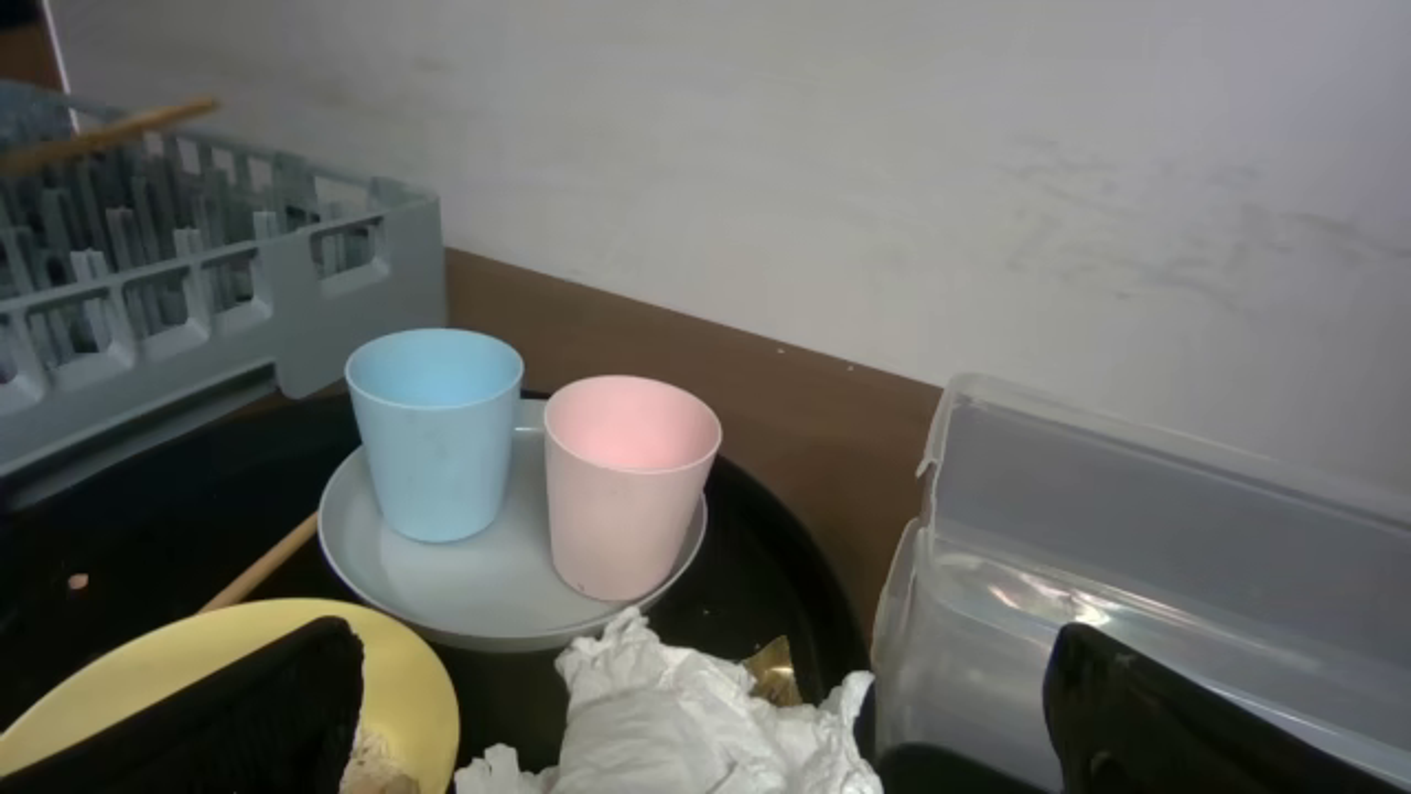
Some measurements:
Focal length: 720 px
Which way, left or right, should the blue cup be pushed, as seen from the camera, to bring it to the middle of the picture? right
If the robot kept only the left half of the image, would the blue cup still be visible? yes
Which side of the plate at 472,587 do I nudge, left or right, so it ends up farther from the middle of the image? right
